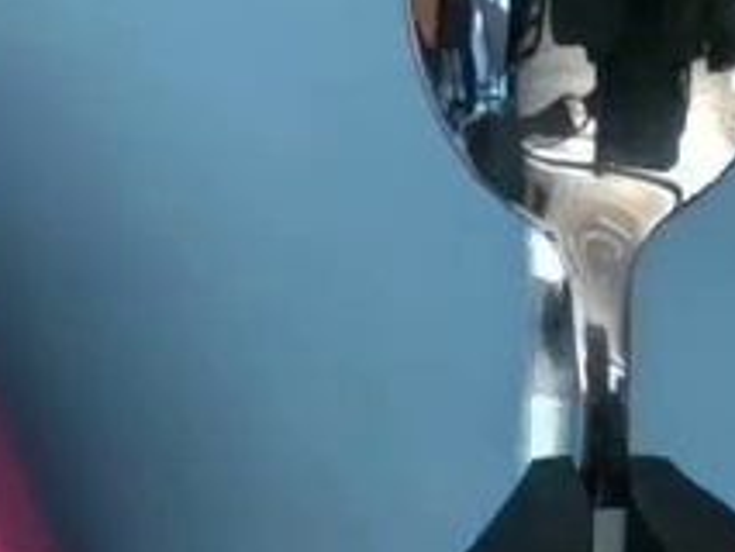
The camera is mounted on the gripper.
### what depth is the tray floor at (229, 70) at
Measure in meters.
0.151

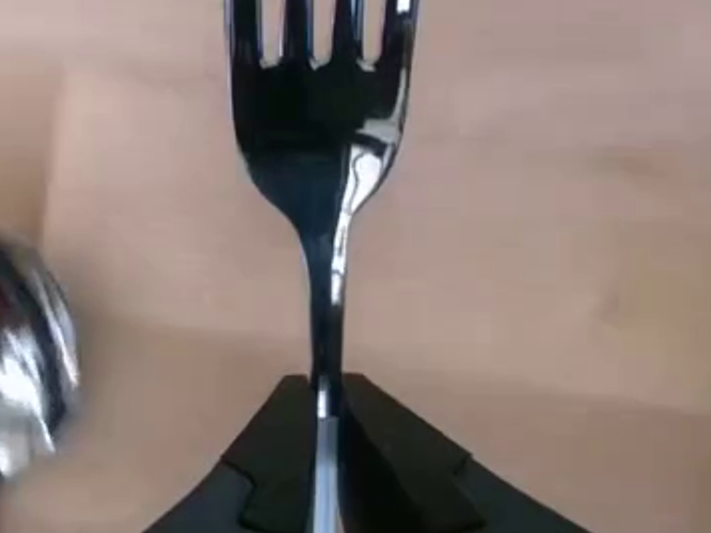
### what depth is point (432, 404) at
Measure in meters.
0.138

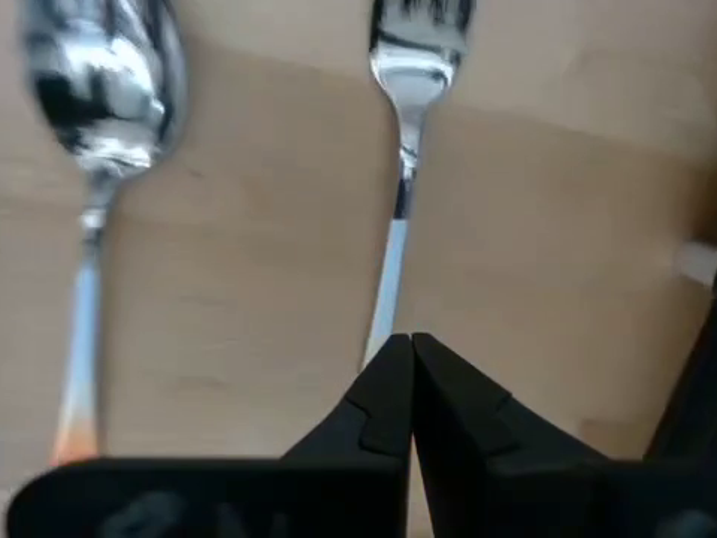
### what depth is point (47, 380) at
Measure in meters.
0.146

